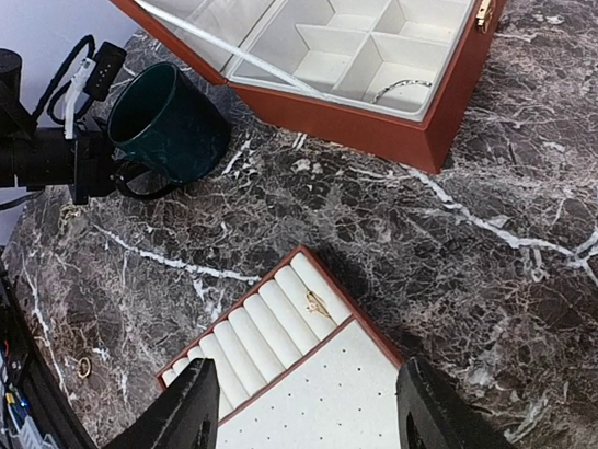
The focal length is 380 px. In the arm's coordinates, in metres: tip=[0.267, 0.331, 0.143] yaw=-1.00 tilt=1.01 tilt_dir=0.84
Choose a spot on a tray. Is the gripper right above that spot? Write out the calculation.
Tray: pixel (307, 377)
Where the gripper would land: (391, 374)
Offset right in the image ≈ -0.050 m
Offset up in the image ≈ 0.000 m
Image right, in the arm's axes = (cos(yaw), sin(yaw)) = (cos(-1.00), sin(-1.00)) = (0.540, -0.841)
Image up, in the arm's axes = (-sin(yaw), cos(yaw)) = (0.841, 0.540)
Move = offset right × image right + offset up × image up = -0.050 × (0.540, -0.841) + 0.000 × (0.841, 0.540) = (-0.027, 0.042) m
Goal = tip + move = (0.267, 0.331) + (-0.027, 0.042) = (0.240, 0.373) m
Length of the move = √((-0.027)² + 0.042²) = 0.050 m
Lined up (within 0.02 m)? 0.050 ≥ 0.02, so no
